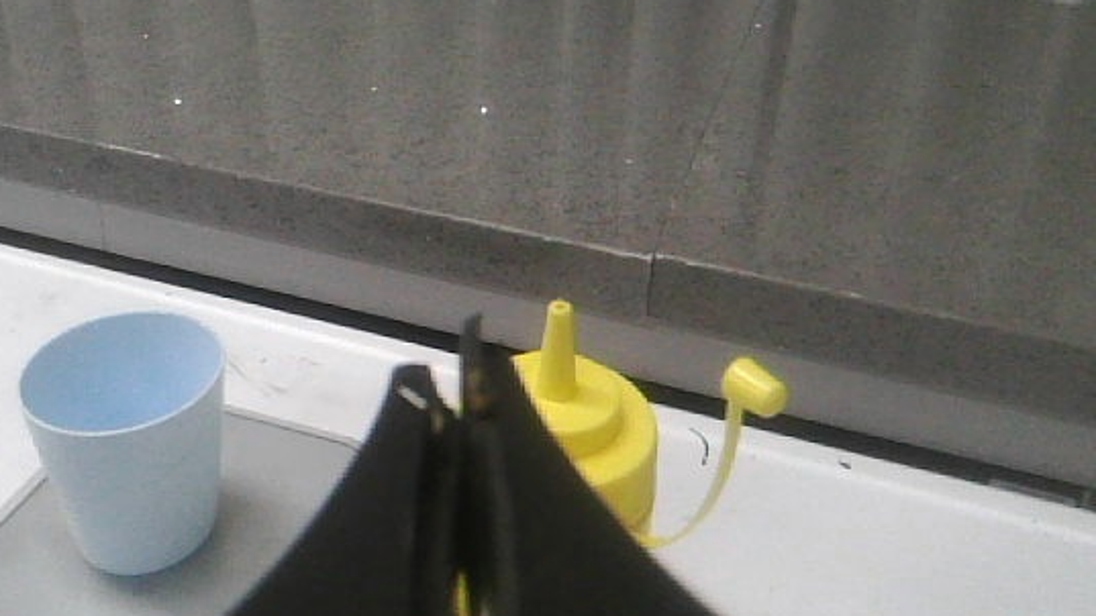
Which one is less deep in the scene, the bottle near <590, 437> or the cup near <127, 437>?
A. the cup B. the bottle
B
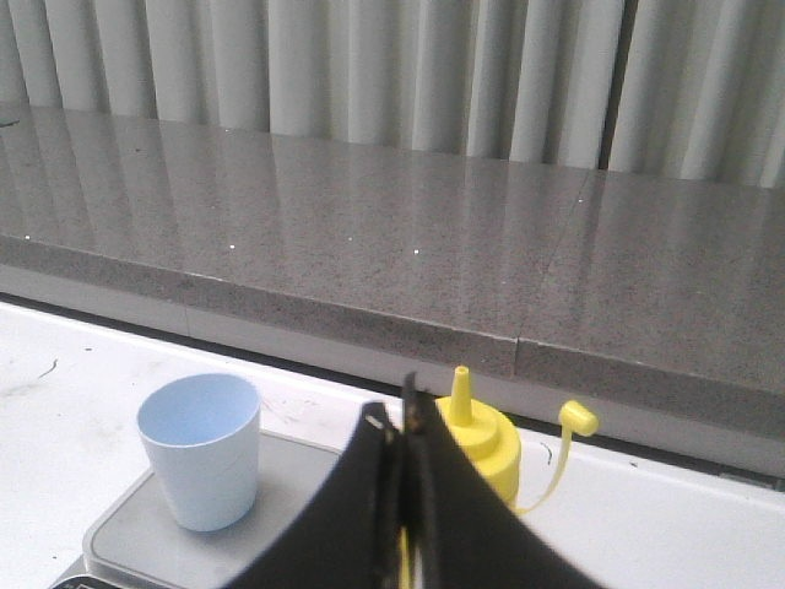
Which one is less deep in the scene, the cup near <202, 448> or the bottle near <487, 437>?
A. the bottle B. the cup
A
